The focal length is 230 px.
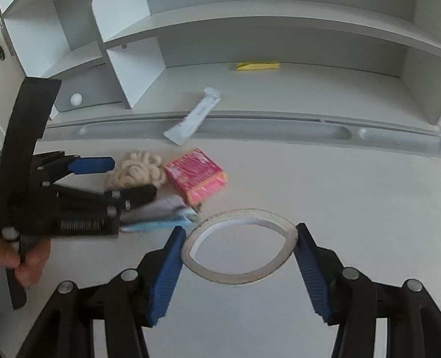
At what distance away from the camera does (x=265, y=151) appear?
23.7 centimetres

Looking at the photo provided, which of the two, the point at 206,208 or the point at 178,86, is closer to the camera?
the point at 206,208

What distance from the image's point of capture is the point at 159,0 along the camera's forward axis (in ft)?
0.999

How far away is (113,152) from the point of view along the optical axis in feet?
0.924

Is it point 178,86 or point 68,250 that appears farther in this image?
point 178,86

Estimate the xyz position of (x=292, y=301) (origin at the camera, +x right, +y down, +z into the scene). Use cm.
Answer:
(5.2, 9.2, 14.5)

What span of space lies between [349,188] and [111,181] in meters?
0.233

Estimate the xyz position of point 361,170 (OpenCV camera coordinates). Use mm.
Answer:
(144, -8, 202)

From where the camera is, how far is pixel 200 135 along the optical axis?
0.887 feet

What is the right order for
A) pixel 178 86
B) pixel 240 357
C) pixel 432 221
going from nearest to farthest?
1. pixel 240 357
2. pixel 432 221
3. pixel 178 86

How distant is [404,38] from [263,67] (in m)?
0.239

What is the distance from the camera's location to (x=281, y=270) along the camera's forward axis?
16.2 centimetres

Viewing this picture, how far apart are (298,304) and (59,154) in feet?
0.882

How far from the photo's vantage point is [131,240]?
0.656 feet

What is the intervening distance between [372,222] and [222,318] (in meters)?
0.149

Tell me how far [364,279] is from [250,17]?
9.74 inches

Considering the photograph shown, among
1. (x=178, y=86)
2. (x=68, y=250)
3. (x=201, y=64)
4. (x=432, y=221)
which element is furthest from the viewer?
(x=201, y=64)

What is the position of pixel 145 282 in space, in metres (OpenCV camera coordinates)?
(-0.029, 0.039, 0.076)

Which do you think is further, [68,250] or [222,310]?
[68,250]

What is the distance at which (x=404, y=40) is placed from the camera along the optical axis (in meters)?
0.154

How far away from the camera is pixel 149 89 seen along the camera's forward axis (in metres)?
0.371

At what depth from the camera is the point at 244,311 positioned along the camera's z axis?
0.487ft

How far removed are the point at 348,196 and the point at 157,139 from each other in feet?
0.755
